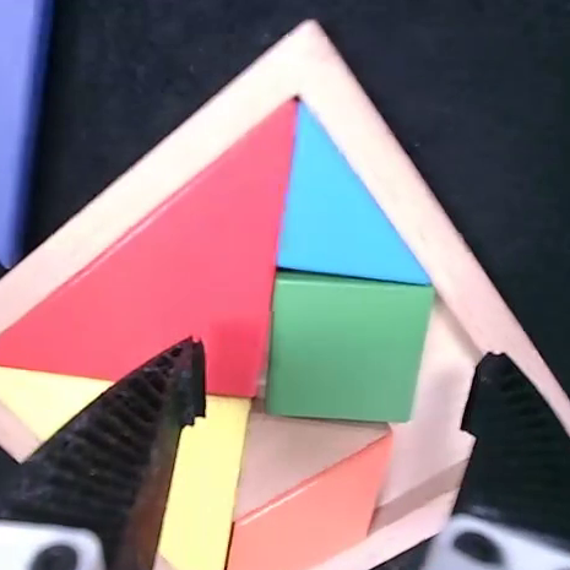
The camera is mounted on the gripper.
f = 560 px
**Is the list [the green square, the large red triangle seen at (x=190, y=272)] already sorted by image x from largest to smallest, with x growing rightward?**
yes

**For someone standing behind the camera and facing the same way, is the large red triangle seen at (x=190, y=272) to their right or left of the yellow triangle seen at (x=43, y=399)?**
right

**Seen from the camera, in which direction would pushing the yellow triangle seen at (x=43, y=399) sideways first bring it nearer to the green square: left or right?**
right

